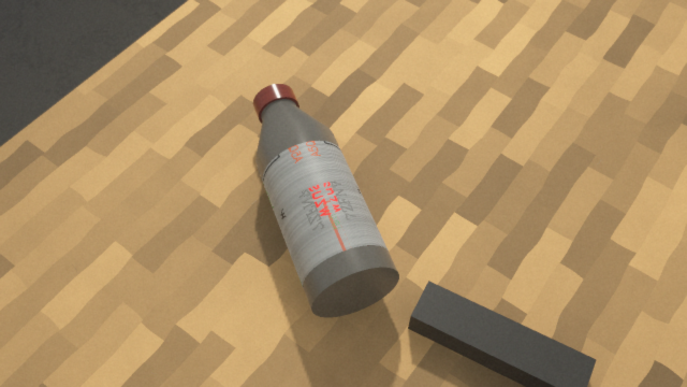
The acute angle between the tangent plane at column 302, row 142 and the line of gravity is 88°.
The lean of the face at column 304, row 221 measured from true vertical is 54°.
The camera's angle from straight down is 33°.
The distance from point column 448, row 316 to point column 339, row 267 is 74 millimetres.
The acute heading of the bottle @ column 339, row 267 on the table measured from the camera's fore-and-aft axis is 22°.
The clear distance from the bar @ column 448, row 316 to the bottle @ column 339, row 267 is 16 millimetres.
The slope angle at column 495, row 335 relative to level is 0°.
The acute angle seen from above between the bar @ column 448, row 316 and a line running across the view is 28°.
